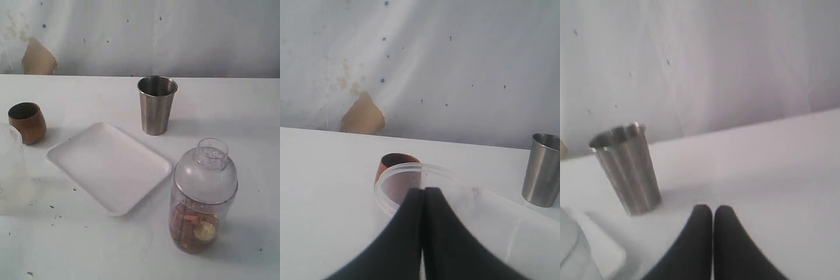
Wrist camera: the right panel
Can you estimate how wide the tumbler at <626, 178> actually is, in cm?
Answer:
7.3 cm or so.
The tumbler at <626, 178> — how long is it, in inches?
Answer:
It's 6.1 in long.
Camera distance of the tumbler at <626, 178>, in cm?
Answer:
It's 52.7 cm away.
